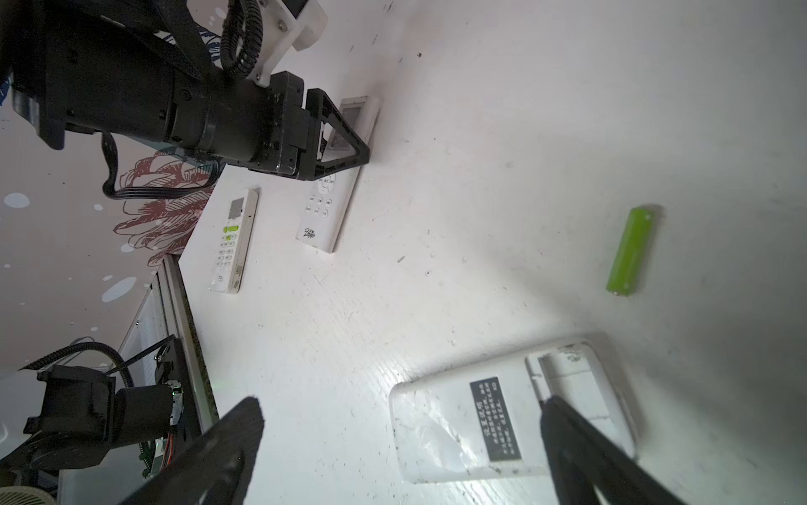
If the lens is focused on the green-button remote near 231,240, should I tell the photographer to turn the focus nearer or farther to sharpen the face-down remote near 458,428?
=> nearer
If I drag the face-down remote near 458,428 straight toward the green-button remote near 231,240, which way does it move in the image, left or right?
=> left
Which direction in the camera image, left or right, would you advise sending the gripper so it ends up farther from the green-button remote near 231,240?
=> right
In standard image coordinates, where y grows downward, which of the green-button remote near 231,240 or the face-down remote near 458,428 has the larger y value?
=> the face-down remote
Towing the green-button remote near 231,240 and the face-down remote near 458,428 away from the lens together, is the green-button remote near 231,240 the trailing one?
=> no
Sweeping a ruler's edge top-to-bottom across the picture, which object does it meet first, the green-button remote near 231,240 or the face-down remote near 458,428?
=> the green-button remote
